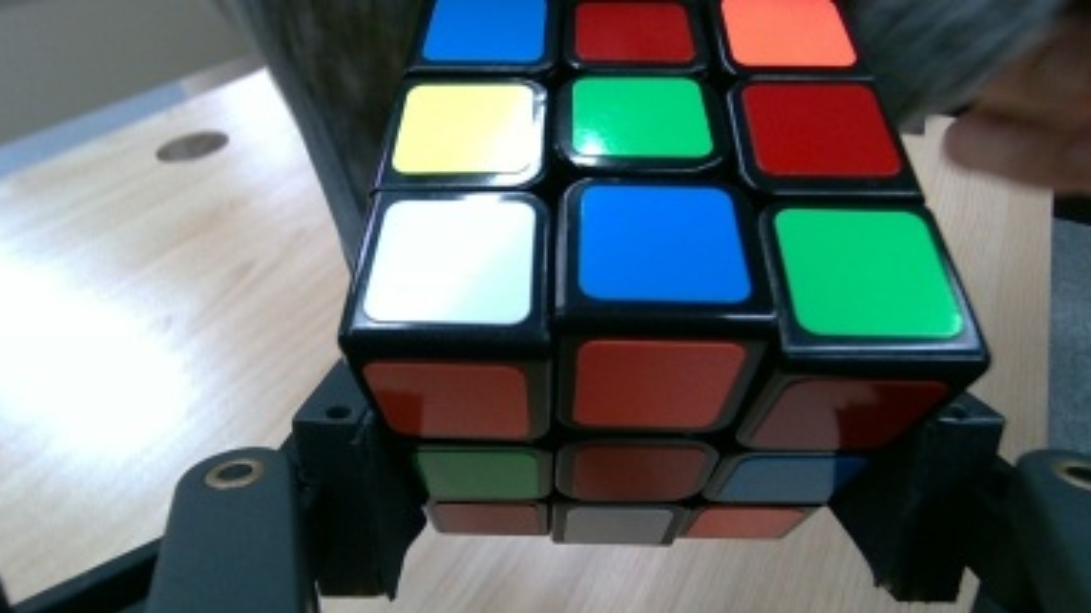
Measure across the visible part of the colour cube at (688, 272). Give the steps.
Real span ≈ 5.7 cm
Endpoints: (359, 272), (954, 272)
Span in the image = 954 − 359 = 595 px
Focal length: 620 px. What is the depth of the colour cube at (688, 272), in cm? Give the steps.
Depth = focal length × real span ÷ span in the image = 620 × 5.7 ÷ 595 = 5.9 cm
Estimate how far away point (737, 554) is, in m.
0.19
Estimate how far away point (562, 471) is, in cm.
7.9
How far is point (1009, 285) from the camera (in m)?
0.28
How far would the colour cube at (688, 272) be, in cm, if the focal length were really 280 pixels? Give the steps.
Depth = focal length × real span ÷ span in the image = 280 × 5.7 ÷ 595 = 2.7 cm
